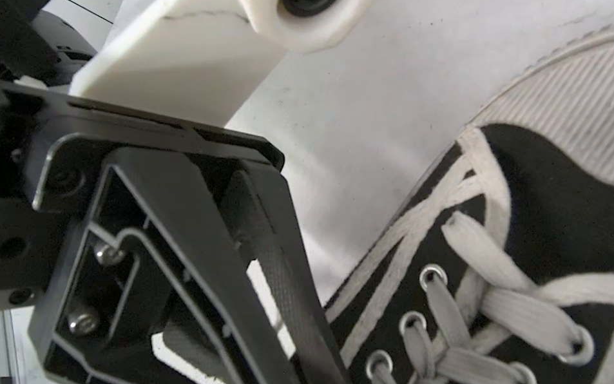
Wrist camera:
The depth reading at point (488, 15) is 17.8cm.
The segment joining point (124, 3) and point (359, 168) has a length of 46.6cm.
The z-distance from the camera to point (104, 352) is 10.9cm.
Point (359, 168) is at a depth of 20.9cm.
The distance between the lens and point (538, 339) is 9.6cm.
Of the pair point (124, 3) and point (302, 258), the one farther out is point (124, 3).
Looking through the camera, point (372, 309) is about 12.9cm away.
